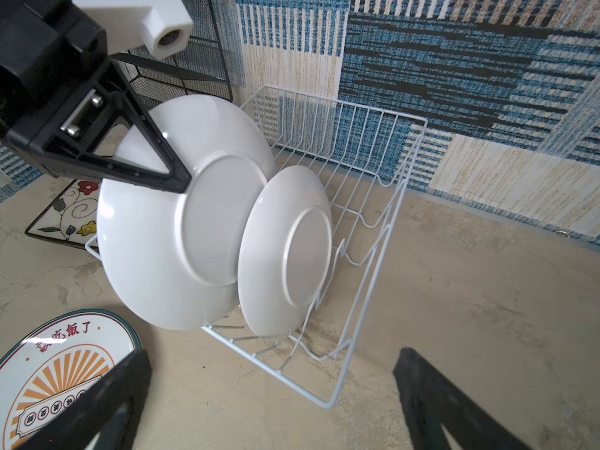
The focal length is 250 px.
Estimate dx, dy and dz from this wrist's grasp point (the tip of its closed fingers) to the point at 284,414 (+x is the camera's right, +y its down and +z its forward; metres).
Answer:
(-0.010, 0.162, 0.210)

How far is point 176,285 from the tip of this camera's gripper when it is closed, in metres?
0.14

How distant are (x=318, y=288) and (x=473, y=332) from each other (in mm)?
224

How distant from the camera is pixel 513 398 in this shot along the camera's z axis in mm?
332

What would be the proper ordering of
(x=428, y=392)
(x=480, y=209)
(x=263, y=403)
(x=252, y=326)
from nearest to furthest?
(x=428, y=392) → (x=252, y=326) → (x=263, y=403) → (x=480, y=209)

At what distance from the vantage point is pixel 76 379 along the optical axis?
0.30 meters

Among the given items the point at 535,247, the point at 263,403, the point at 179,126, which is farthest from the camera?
the point at 535,247

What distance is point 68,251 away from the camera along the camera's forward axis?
0.42m

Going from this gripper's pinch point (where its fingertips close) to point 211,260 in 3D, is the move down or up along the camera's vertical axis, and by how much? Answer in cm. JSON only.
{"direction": "up", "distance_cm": 2.1}

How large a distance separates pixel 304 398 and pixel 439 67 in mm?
481

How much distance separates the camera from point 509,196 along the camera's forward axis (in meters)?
0.50

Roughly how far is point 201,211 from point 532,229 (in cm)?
56.1

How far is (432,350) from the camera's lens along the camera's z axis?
14.09 inches

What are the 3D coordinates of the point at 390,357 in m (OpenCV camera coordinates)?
(0.116, 0.162, 0.349)

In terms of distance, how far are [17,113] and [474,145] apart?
564 millimetres

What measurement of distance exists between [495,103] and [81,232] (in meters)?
0.70

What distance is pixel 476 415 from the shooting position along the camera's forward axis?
7.1 centimetres

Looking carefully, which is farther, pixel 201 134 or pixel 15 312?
pixel 15 312

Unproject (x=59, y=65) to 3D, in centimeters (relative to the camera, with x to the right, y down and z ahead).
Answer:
(-11.9, -7.3, 11.1)

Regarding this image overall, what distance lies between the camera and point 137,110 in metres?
0.15

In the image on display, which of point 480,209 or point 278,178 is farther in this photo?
point 480,209

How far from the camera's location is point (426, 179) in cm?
54.1

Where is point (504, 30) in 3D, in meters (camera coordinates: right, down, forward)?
(0.262, -0.236, 0.358)

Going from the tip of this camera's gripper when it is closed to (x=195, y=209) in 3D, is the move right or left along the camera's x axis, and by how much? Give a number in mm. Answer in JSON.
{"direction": "left", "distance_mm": 74}

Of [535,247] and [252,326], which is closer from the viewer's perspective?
[252,326]

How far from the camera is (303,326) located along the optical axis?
0.36 metres

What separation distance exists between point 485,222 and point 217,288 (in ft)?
1.59
